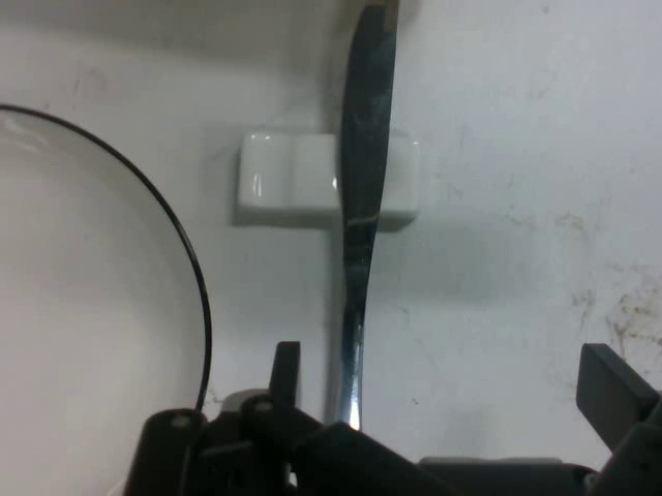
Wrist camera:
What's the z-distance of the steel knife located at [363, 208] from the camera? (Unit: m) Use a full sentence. The camera is separated from the steel knife located at [363, 208] by 0.239 meters.
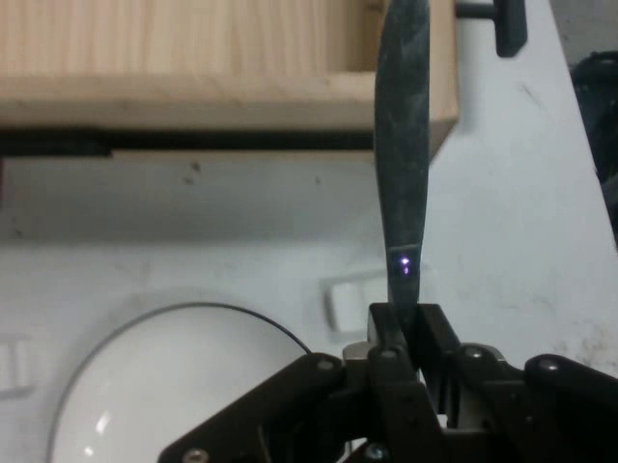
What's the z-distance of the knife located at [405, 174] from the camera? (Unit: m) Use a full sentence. The camera is separated from the knife located at [405, 174] by 0.171 meters.
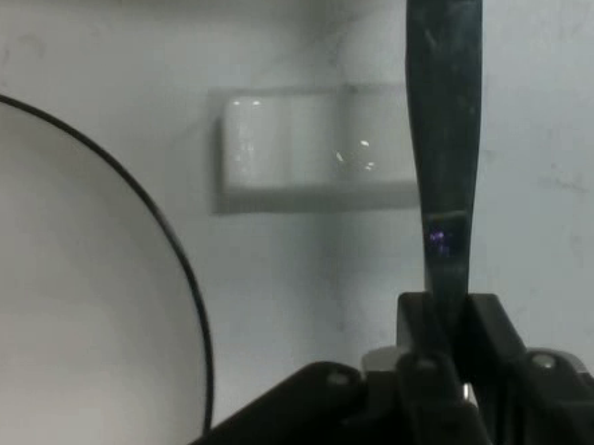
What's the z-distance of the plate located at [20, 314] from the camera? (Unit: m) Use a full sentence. The camera is separated from the plate located at [20, 314] by 0.261 meters.
